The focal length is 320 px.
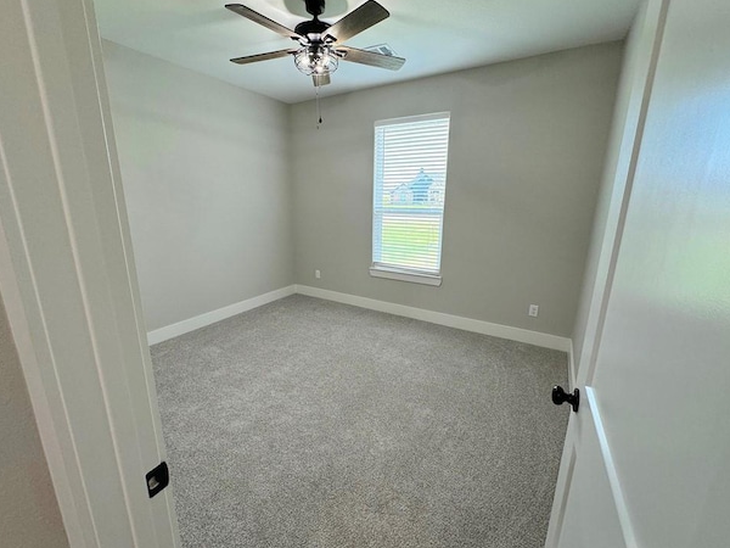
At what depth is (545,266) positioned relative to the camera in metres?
2.99

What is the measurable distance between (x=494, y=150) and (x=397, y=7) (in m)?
1.55

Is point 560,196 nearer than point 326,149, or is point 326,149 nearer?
point 560,196

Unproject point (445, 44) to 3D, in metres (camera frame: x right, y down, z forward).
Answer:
(0.63, -1.79, 2.47)

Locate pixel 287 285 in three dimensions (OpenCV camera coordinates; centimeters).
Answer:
(-112, 17, 454)

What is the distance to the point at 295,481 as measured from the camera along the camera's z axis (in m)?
1.60

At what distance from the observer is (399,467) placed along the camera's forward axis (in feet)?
5.61

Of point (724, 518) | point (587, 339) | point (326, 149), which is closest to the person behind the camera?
point (724, 518)

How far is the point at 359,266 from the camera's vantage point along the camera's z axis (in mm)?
4065

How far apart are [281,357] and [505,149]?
2821 mm

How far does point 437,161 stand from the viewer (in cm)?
336

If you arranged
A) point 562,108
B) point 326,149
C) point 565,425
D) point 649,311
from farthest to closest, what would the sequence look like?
point 326,149 > point 562,108 > point 565,425 > point 649,311

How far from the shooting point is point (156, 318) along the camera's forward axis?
9.89 ft

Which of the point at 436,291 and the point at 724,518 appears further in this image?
the point at 436,291

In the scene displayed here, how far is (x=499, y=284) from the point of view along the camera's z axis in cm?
324

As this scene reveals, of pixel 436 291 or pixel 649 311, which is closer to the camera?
pixel 649 311

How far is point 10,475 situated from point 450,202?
338cm

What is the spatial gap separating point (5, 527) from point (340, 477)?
1.45 meters

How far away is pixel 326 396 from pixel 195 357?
1346 millimetres

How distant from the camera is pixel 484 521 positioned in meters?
1.43

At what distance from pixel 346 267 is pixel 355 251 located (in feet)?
0.88

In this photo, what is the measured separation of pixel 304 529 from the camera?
137 centimetres

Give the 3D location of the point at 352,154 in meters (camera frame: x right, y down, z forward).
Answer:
(-0.16, -1.44, 3.80)
